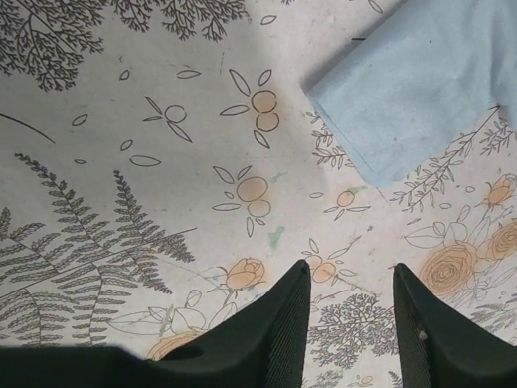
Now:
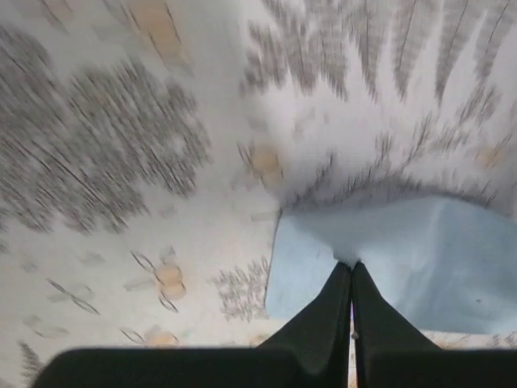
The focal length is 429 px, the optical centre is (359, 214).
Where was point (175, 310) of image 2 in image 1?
[267, 149]
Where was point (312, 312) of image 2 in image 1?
on the gripper
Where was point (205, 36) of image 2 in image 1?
out of view
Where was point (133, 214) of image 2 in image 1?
[233, 19]
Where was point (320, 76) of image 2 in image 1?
out of view
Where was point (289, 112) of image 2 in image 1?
out of view
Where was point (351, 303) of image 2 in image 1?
on the gripper
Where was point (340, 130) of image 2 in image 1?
out of view
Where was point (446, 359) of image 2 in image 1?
on the gripper
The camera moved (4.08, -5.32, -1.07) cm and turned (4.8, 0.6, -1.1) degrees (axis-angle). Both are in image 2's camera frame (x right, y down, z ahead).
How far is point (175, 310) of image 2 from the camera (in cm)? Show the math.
Same point in image 1: (267, 149)
Lens distortion: small
With the camera's turn undone = (267, 149) rotated by (-4.8, -0.6, 1.1) degrees = (264, 184)
Parallax in y = 184 − 310 = -126 px
Pixels from centre = 184 − 214 = -30 px
Depth = (focal length × move down − pixels from centre × move ahead) / parallax = (429 × (-5.32) − (-30) × (-1.07)) / (-126) = (-2282.28 − 32.1) / (-126) = -2314.38 / (-126) = 18.4 cm
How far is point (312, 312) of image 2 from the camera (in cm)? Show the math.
Same point in image 1: it moves with the camera, so can't triangulate
Estimated depth ≈ 9.7 cm
